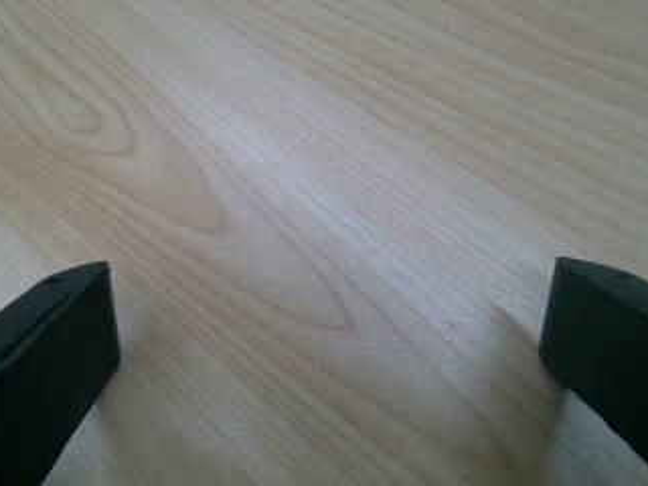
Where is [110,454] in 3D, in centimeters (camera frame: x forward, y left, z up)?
(8.4, 4.3, -4.2)

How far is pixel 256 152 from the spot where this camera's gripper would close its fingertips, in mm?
37

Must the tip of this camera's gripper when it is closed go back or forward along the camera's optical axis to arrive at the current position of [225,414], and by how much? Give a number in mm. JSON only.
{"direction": "back", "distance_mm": 24}

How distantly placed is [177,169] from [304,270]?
4.5cm

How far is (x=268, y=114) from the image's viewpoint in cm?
12.6

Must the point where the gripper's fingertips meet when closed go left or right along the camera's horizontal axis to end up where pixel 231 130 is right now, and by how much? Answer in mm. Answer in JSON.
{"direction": "left", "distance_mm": 25}

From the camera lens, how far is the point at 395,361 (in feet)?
0.32

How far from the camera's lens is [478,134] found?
0.13m

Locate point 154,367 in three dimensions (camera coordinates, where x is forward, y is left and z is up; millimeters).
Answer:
(92, 37, -27)

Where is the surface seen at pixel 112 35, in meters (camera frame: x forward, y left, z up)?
(0.138, 0.069, 0.068)

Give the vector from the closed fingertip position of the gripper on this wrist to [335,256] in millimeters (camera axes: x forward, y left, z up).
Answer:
(-5, -3, 3)

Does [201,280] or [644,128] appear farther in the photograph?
[644,128]

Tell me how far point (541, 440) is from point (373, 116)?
9.0 centimetres

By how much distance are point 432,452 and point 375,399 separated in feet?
0.05

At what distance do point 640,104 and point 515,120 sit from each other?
0.04 meters

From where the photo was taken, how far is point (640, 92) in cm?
14.0

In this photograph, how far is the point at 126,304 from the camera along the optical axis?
98 mm

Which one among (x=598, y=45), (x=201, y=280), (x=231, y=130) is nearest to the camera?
(x=201, y=280)

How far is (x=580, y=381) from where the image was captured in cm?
8.0

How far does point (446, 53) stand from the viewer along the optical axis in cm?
14.3

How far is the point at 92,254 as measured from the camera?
10.3cm

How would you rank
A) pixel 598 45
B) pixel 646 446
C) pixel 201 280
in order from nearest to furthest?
1. pixel 646 446
2. pixel 201 280
3. pixel 598 45

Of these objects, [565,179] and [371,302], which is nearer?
[371,302]

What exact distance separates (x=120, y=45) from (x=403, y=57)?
0.09 m

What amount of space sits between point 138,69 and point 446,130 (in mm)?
94

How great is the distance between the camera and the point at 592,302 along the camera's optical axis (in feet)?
0.25
